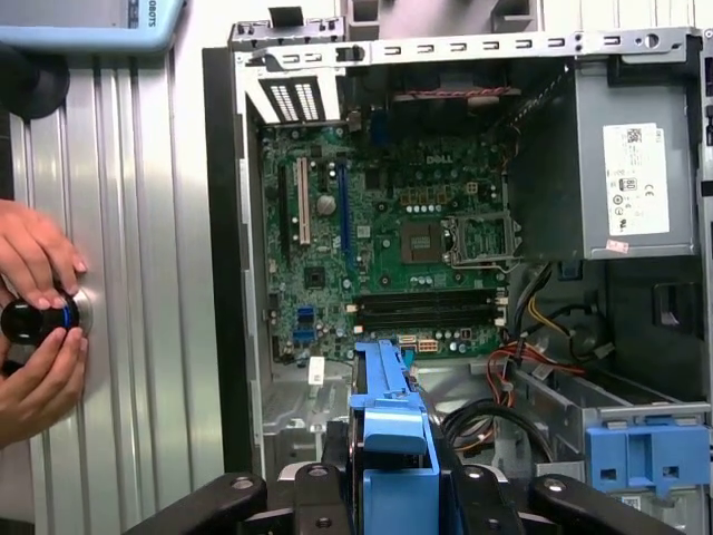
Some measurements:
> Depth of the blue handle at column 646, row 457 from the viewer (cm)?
30.1
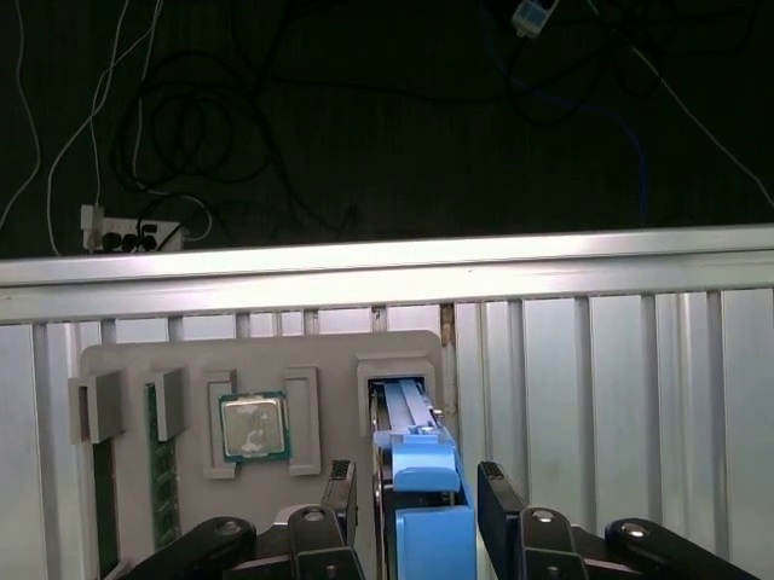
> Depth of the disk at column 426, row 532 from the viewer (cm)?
12.1
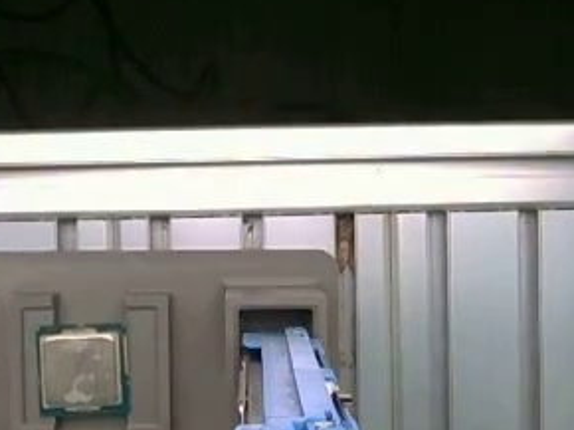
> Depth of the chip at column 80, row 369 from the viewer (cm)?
31.8
